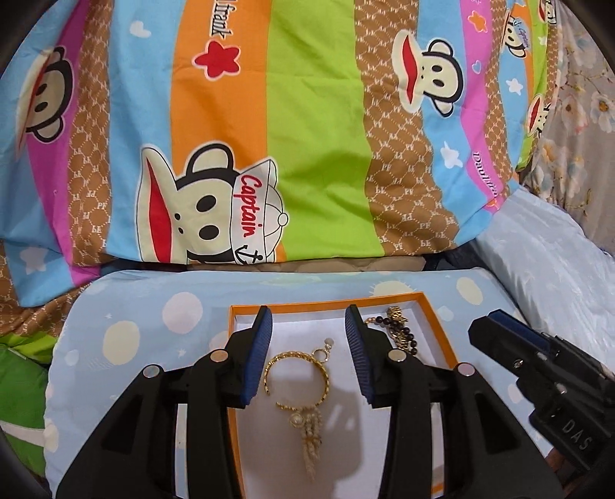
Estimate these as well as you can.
| the orange-rimmed box seen at 323,306 camera range (inches) | 9.0 |
| the pale blue dotted cushion seen at 127,326 distance from lens (inches) | 7.6 |
| viewer distance to the point at 336,335 (inches) | 8.9 |
| the point at 303,314 camera depth (inches) | 9.0 |
